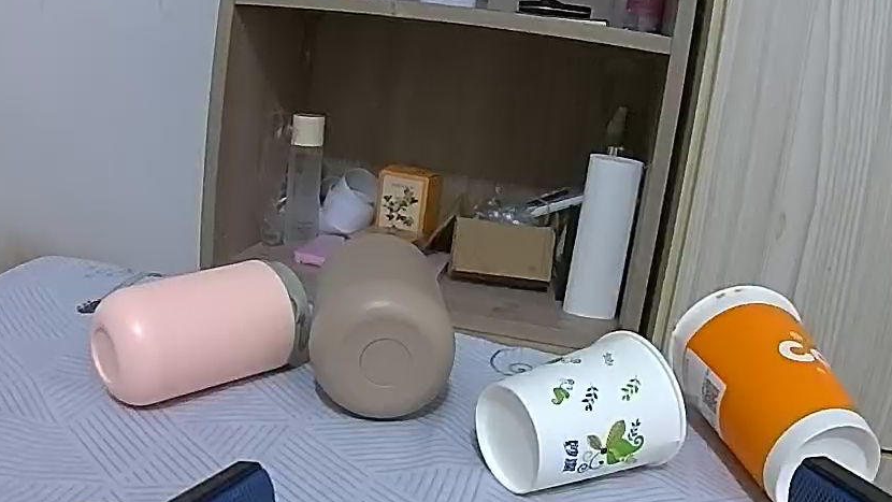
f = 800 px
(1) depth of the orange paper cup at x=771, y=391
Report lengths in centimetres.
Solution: ~38.5 cm
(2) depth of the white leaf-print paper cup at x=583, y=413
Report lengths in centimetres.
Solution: ~34.8 cm
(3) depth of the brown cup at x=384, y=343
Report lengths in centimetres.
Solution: ~38.4 cm
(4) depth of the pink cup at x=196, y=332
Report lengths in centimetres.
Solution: ~37.0 cm
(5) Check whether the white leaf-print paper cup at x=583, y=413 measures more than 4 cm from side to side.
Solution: Yes
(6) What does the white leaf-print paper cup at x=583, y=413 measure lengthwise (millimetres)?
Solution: ~98 mm
